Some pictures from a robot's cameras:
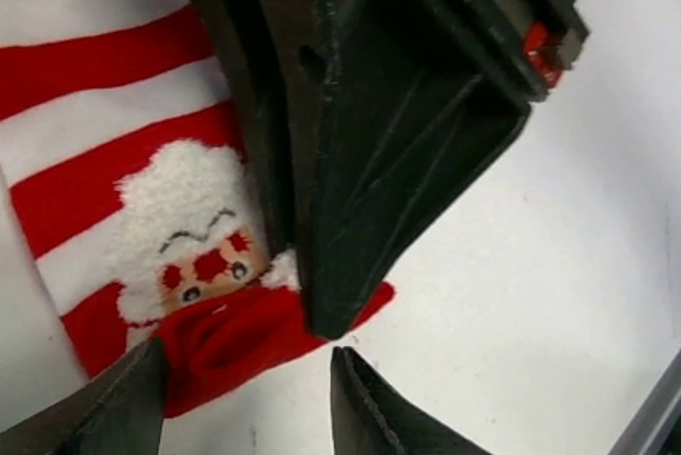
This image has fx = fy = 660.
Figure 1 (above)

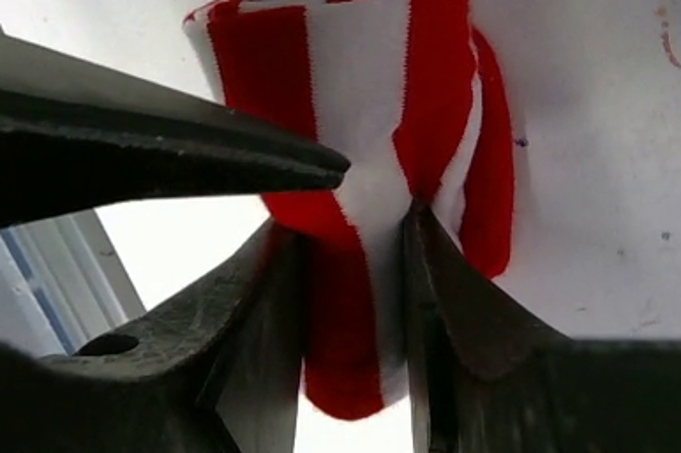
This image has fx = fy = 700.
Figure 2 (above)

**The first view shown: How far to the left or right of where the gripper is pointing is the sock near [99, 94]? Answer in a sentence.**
The lateral move that lines the hand up with the sock near [99, 94] is 4.1 cm to the left.

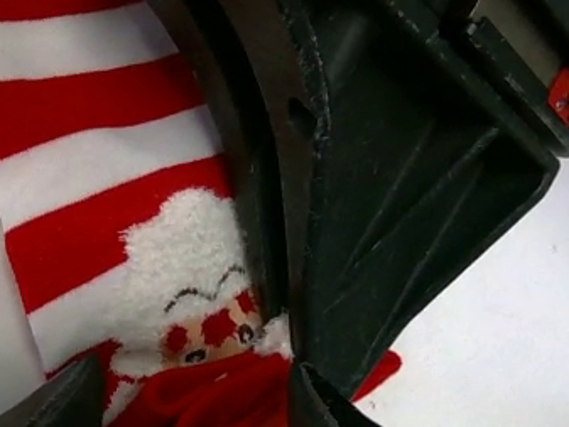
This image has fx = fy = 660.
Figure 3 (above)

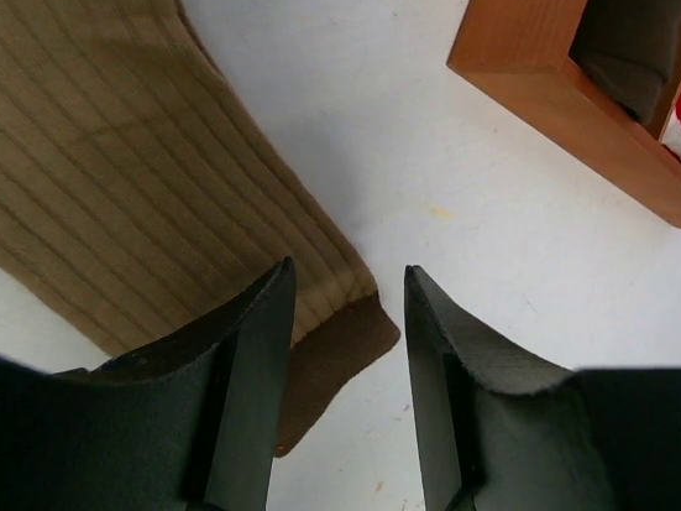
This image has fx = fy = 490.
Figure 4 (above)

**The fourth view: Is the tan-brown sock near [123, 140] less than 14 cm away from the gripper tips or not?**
Yes

